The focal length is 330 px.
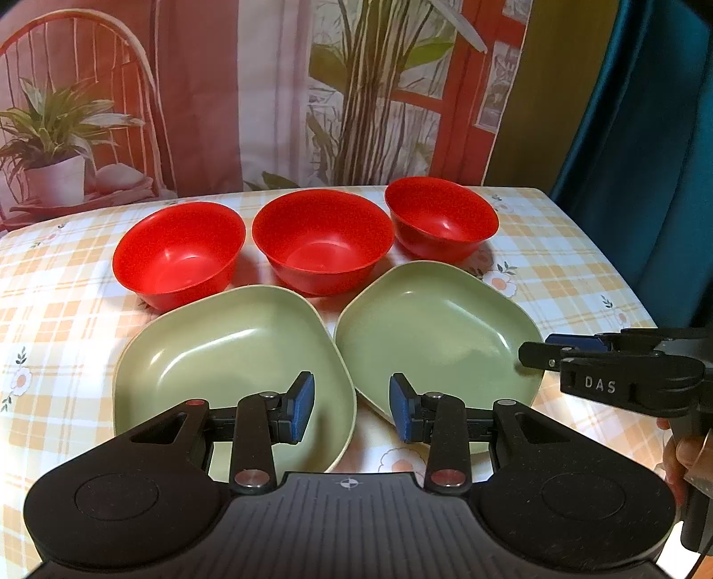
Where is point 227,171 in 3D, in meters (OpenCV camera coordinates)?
(-0.170, -0.175, 0.427)

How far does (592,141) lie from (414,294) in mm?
534

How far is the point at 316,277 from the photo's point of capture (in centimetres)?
22.1

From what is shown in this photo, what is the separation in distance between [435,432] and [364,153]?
0.43 meters

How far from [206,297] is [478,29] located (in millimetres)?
441

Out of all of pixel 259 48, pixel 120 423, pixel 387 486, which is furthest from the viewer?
pixel 259 48

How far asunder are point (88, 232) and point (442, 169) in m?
0.48

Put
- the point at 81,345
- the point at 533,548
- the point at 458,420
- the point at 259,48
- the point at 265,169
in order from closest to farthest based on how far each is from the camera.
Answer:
the point at 533,548 → the point at 458,420 → the point at 81,345 → the point at 259,48 → the point at 265,169

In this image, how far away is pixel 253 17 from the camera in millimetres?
261

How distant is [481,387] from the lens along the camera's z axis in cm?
20.4

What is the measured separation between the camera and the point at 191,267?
0.26 meters

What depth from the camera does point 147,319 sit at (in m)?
0.23

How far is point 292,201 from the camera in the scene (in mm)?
276

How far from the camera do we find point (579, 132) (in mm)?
465

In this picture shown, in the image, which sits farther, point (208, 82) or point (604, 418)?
point (208, 82)

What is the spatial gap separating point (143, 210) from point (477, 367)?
0.38 m

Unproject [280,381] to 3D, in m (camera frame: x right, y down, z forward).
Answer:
(-0.041, 0.055, 0.199)

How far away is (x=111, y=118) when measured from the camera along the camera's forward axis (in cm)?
30.4

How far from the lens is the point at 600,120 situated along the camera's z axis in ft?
1.36

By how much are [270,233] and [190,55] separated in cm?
26.1

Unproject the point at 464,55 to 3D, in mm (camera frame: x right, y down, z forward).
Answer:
(154, -313, 329)

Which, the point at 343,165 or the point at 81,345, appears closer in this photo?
the point at 81,345

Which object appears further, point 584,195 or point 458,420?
point 584,195
